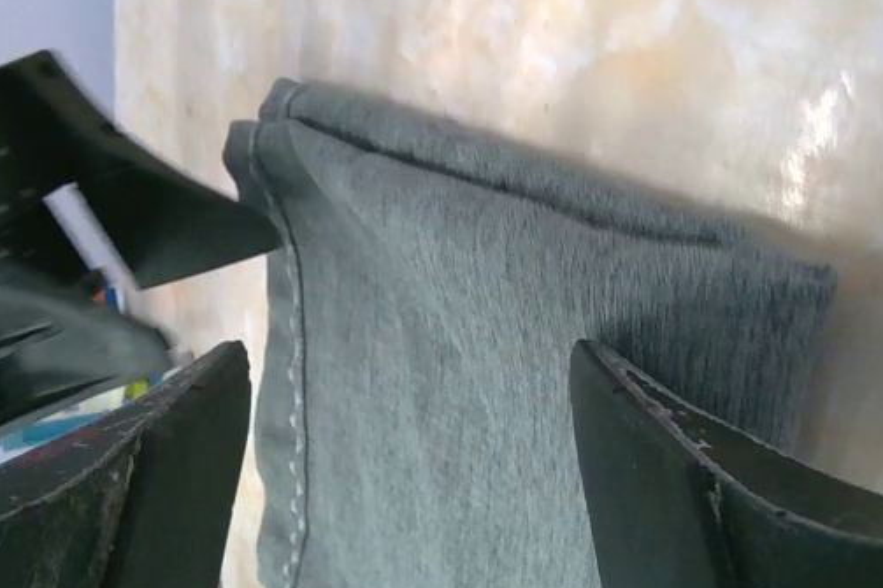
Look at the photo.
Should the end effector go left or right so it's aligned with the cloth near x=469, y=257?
right
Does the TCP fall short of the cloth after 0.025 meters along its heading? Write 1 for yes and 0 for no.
1
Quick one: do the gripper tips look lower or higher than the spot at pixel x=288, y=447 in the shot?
higher
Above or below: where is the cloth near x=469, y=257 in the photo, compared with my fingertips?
above
